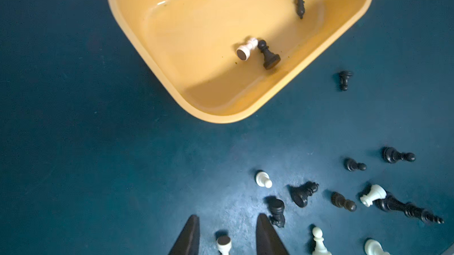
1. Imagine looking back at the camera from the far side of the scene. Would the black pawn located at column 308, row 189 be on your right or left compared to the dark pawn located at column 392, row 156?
right
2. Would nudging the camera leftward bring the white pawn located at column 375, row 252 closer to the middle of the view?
no
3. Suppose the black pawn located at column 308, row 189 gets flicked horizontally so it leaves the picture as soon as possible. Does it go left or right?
right
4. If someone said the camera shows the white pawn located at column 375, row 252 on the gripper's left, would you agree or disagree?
disagree
